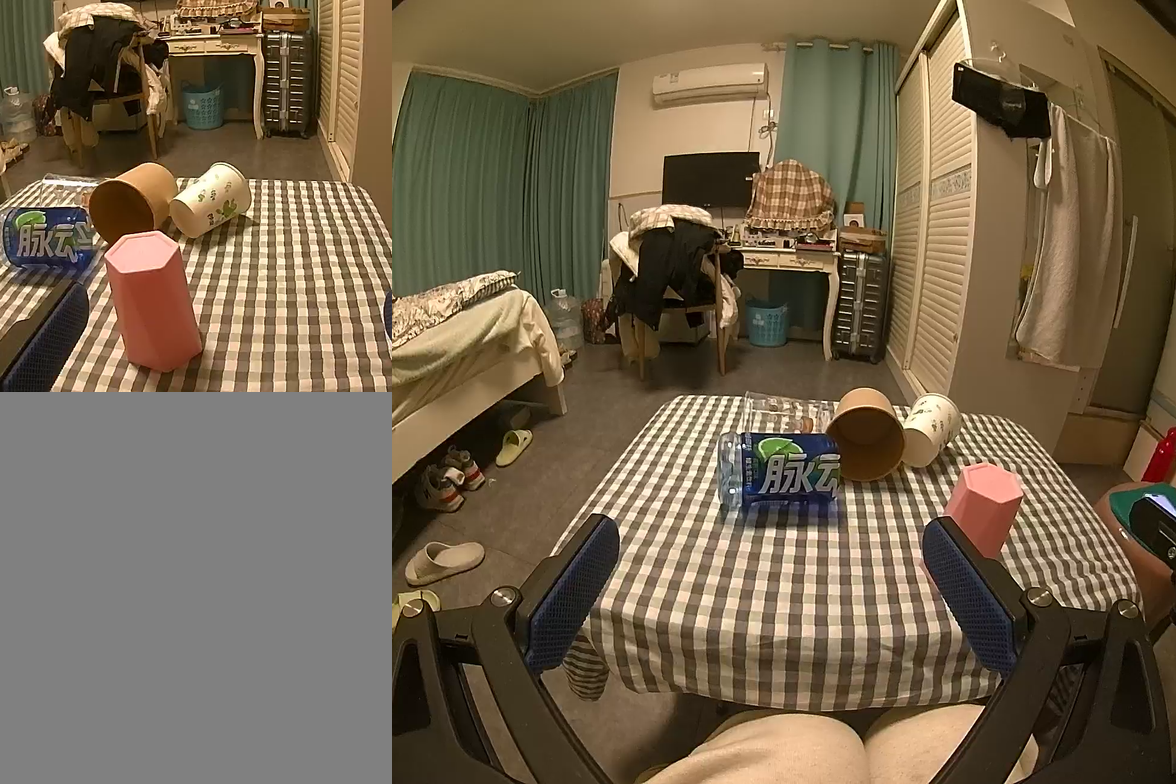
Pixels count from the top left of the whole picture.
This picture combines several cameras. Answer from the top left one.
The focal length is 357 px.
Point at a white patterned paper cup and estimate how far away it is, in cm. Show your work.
Location: (211, 198)
Edges: (177, 228), (244, 176)
Apparent size = √((244 − 177)² + (228 − 176)²) = 85 px
Real size ≈ 10.2 cm
Distance from the camera = focal length × real size ÷ apparent size = 357 × 10.2 ÷ 85 = 42.8 cm
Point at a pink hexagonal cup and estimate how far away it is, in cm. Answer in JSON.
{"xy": [152, 300], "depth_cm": 22.3}
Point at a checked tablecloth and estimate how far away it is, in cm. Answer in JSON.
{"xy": [296, 312], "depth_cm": 30.1}
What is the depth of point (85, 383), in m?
0.23
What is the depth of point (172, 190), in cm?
43.5
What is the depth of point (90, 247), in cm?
37.9
